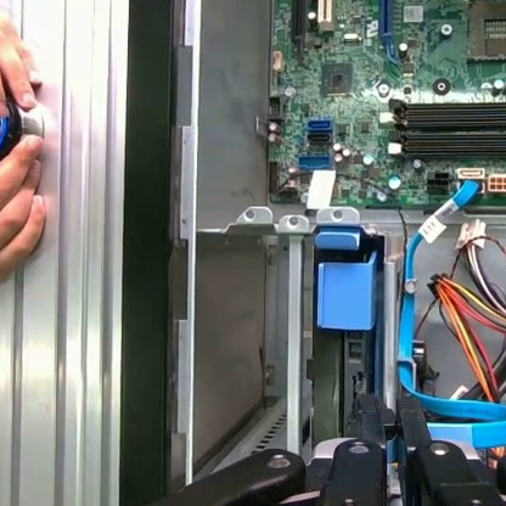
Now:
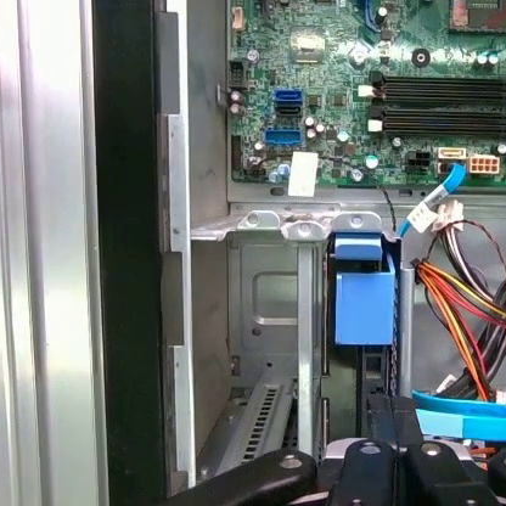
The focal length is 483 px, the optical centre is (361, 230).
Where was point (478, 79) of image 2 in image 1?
[496, 103]
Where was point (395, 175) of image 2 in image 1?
[418, 196]
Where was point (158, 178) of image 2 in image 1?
[171, 177]
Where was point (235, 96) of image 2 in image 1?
[272, 127]
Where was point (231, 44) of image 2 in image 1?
[272, 83]
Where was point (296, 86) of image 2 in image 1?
[327, 117]
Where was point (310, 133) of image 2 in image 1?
[338, 157]
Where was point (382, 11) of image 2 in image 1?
[403, 46]
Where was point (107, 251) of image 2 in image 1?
[129, 236]
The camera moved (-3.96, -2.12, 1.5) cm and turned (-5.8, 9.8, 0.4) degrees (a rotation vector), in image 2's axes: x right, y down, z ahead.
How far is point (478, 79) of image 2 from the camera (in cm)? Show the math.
Match in image 1: (496, 103)
Lens distortion: small
Corrected for the turn = (496, 103) rotated by (5.8, -9.8, -0.4) degrees = (412, 53)
Parallax in x = 412 - 478 = -66 px
Pixels from centre = 412 - 361 = 51 px
Depth = (focal length · move right - pixels from centre · move ahead) / parallax = (483 · (-3.96) - 51 · 1.5) / (-66) = (-1912.68 - 76.5) / (-66) = -1989.18 / (-66) = 30.1 cm
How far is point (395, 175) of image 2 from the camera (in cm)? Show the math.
Match in image 1: (418, 196)
Lens distortion: small
Corrected for the turn = (418, 196) rotated by (5.8, -9.8, -0.4) degrees = (335, 146)
Parallax in x = 335 - 395 = -60 px
Pixels from centre = 335 - 361 = -26 px
Depth = (focal length · move right - pixels from centre · move ahead) / parallax = (483 · (-3.96) - (-26) · 1.5) / (-60) = (-1912.68 - (-39)) / (-60) = -1873.68 / (-60) = 31.2 cm
